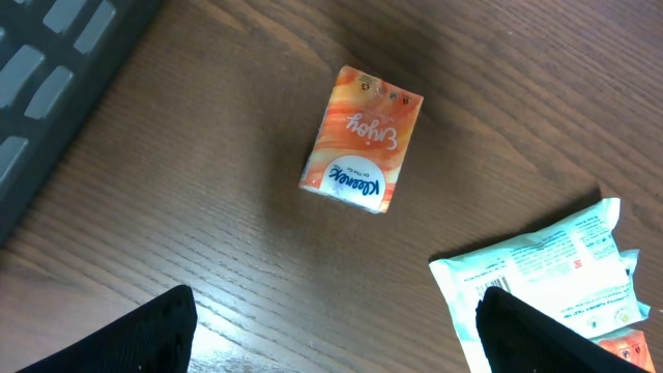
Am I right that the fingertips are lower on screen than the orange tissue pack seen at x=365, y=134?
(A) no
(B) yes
B
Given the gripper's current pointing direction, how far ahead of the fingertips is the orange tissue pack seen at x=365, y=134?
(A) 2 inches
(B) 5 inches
B
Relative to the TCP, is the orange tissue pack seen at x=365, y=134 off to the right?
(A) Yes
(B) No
A
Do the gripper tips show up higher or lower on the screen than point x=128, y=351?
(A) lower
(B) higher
B
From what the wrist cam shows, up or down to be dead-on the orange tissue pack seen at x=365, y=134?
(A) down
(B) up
B
